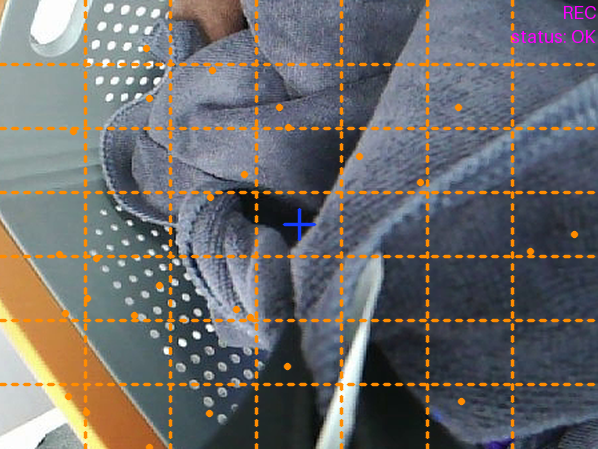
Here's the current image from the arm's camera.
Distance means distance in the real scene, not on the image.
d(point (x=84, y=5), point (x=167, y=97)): 0.056 m.
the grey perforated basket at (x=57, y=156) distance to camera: 0.340 m.
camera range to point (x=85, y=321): 0.296 m.
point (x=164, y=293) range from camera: 0.332 m.
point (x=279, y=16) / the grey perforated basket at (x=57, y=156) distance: 0.141 m.
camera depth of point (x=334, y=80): 0.285 m.
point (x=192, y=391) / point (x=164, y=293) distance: 0.053 m.
